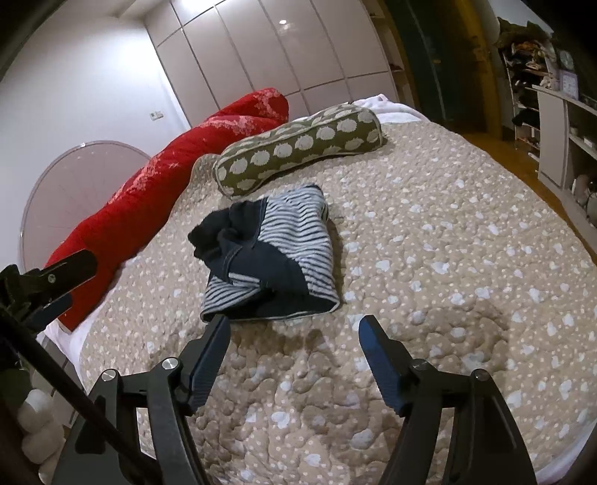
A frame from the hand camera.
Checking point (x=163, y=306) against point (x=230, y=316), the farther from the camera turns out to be point (x=163, y=306).
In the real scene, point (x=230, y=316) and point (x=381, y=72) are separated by 88.0 in, point to point.
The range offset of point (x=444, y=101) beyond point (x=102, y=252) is 59.6 in.
